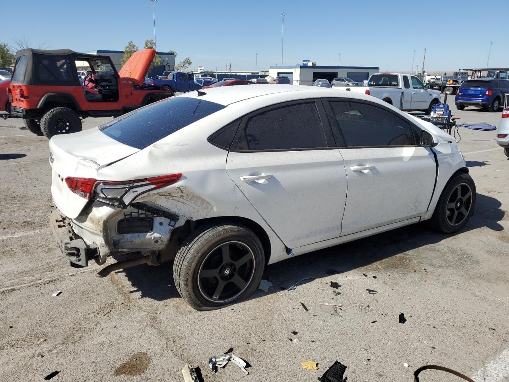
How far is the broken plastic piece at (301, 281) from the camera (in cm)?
352.0
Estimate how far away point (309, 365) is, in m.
2.57
